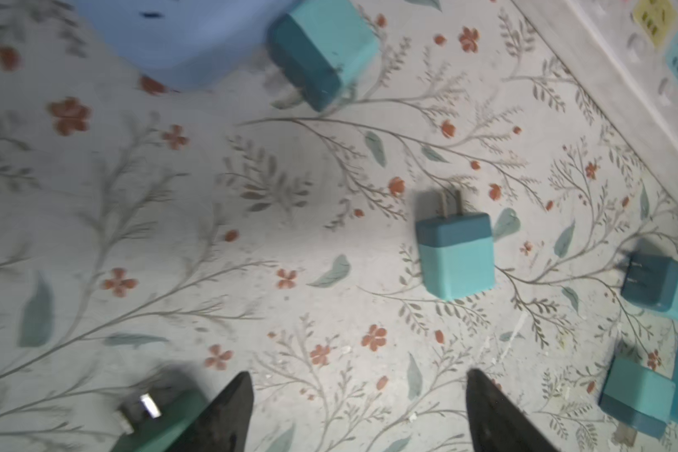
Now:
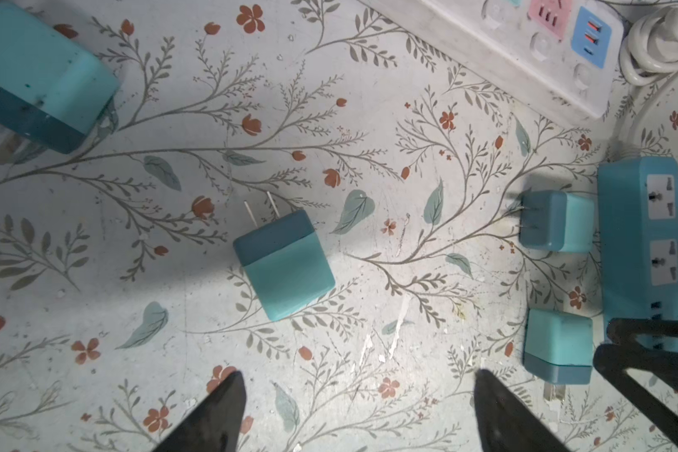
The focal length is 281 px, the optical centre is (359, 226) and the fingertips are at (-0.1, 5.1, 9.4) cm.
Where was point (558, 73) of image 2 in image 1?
out of view
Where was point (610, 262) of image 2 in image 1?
out of view
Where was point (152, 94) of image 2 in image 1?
[384, 80]
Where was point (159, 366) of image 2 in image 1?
[333, 310]
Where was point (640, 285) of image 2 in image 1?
out of view
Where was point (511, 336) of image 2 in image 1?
[595, 376]
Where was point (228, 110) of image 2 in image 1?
[434, 111]
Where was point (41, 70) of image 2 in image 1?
[346, 43]
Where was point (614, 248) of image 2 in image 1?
out of view
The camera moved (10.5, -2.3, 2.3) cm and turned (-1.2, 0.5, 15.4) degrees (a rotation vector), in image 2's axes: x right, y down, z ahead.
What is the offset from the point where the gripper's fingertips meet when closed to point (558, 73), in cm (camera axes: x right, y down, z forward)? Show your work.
In image 1: out of view, so can't triangulate
Depth ≈ 19.9 cm
Right of the camera ≈ 14.1 cm
Down from the camera ≈ -10.1 cm
From the fingertips = (right, down, depth) - fingertips = (14.1, -10.1, 19.9) - (-0.1, 5.1, 9.4) = (14.2, -15.2, 10.5) cm
Is that point where the fingertips would close? no
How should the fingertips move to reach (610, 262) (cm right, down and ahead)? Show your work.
In image 1: out of view, so can't triangulate
Depth ≈ 24.3 cm
Right of the camera = (x - centre x) * depth / focal length = (610 - 359) * 24.3 / 281 = 21.7 cm
Down from the camera = (y - centre y) * depth / focal length = (262 - 226) * 24.3 / 281 = 3.1 cm
From the fingertips = (right, down, depth) - fingertips = (21.7, 3.1, 24.3) - (-0.1, 5.1, 9.4) = (21.8, -2.0, 14.9) cm
Is that point where the fingertips would close? no
